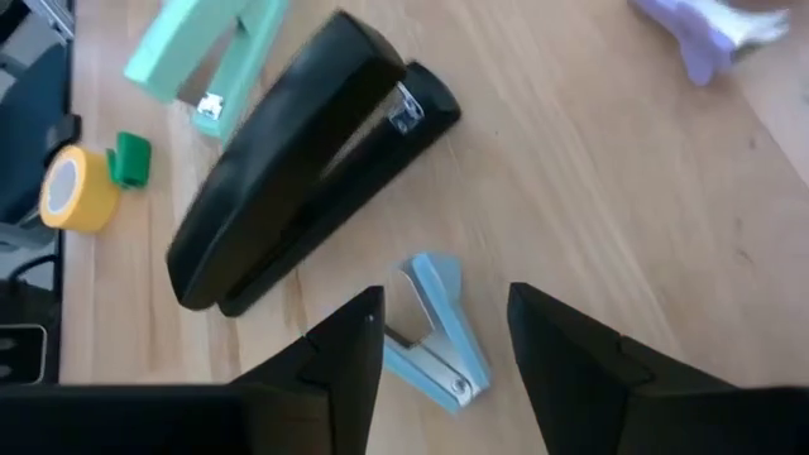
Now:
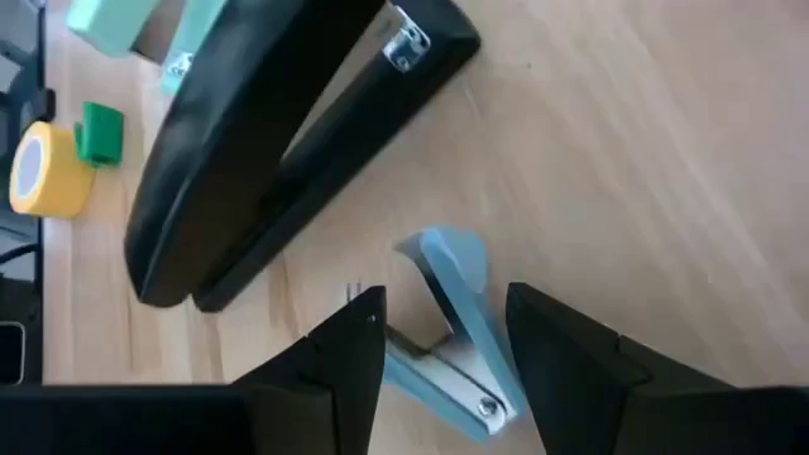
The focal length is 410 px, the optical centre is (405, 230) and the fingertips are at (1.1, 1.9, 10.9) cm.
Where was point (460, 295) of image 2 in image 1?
[441, 302]
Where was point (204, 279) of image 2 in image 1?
[231, 288]
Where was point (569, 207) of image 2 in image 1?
[521, 240]
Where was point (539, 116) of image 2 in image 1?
[501, 171]
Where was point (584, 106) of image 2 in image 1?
[533, 166]
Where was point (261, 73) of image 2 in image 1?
[302, 132]
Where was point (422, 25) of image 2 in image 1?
[418, 99]
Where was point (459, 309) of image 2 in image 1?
[439, 312]
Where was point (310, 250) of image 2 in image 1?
[320, 268]
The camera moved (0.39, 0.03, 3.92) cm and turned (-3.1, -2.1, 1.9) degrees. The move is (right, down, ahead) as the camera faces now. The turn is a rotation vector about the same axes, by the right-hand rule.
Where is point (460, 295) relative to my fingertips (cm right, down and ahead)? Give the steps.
Same point in image 1: (441, 302)
Lens distortion: small
Corrected for the turn = (441, 302) rotated by (3.1, 2.1, -1.9) degrees = (458, 278)
Disparity in y = 278 - 295 = -17 px
Pixels from centre = 278 - 230 = 48 px
Depth = (focal length * move down - pixels from centre * move ahead) / disparity = (410 * 0.03 - 48 * 3.92) / (-17) = (12.3 - 188.16) / (-17) = -175.86 / (-17) = 10.3 cm
Right of the camera = (x - centre x) * depth / focal length = (460 - 405) * 10.3 / 410 = 1.4 cm
Down from the camera = (y - centre y) * depth / focal length = (295 - 230) * 10.3 / 410 = 1.6 cm
Offset = (right, down, depth) - fingertips = (1.4, 1.6, 10.3) - (1.1, 1.9, 10.9) = (0.3, -0.3, -0.6) cm
Between the fingers? yes
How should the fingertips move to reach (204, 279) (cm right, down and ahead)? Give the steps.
Same point in image 1: (231, 288)
Lens distortion: small
Corrected for the turn = (231, 288) rotated by (3.1, 2.1, -1.9) degrees = (251, 270)
Disparity in x = 251 - 204 = 47 px
Pixels from centre = 251 - 405 = -154 px
Depth = (focal length * move right - pixels from centre * move ahead) / disparity = (410 * 0.39 - (-154) * 3.92) / 47 = (159.9 - (-603.68)) / 47 = 763.58 / 47 = 16.2 cm
Right of the camera = (x - centre x) * depth / focal length = (204 - 405) * 16.2 / 410 = -7.9 cm
Down from the camera = (y - centre y) * depth / focal length = (279 - 230) * 16.2 / 410 = 1.9 cm
Offset = (right, down, depth) - fingertips = (-7.9, 1.9, 16.2) - (1.1, 1.9, 10.9) = (-9.0, 0.0, 5.3) cm
Between the fingers? no
